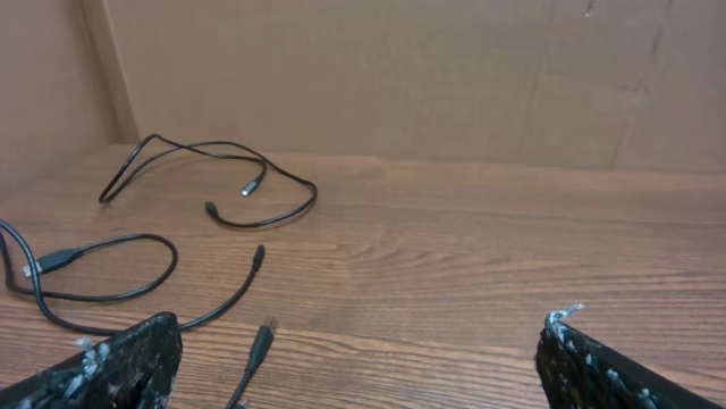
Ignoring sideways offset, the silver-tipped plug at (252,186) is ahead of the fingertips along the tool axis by 0.400 m.
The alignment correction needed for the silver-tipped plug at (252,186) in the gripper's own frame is 0.156 m to the left and 0.130 m down.
